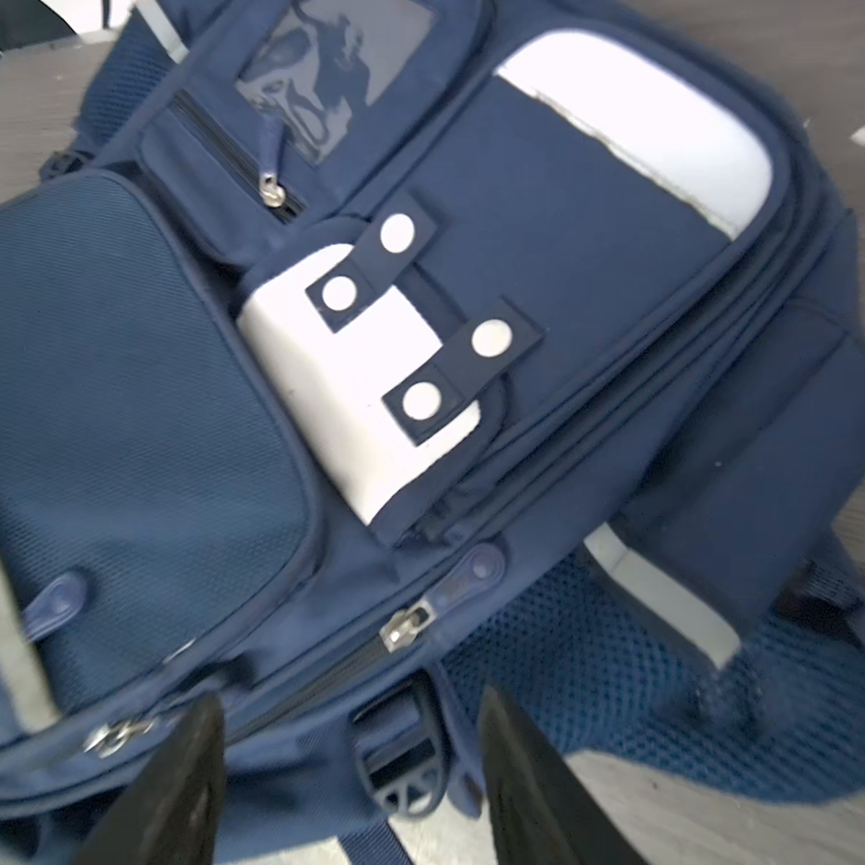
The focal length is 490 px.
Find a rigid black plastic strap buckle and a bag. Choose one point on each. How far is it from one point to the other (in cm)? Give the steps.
Rigid black plastic strap buckle: at (397, 728), depth: about 16.9 cm
Bag: at (417, 319), depth: about 19.5 cm
Difference across the image: about 13.9 cm
Depth difference = 19.5 - 16.9 = 2.6 cm
Straight-line distance = sqrt(difference across the image^2 + depth difference^2) = sqrt(13.9^2 + 2.6^2) = 14.1 cm
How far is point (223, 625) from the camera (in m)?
0.156
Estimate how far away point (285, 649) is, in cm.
16.9
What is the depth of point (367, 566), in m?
0.175
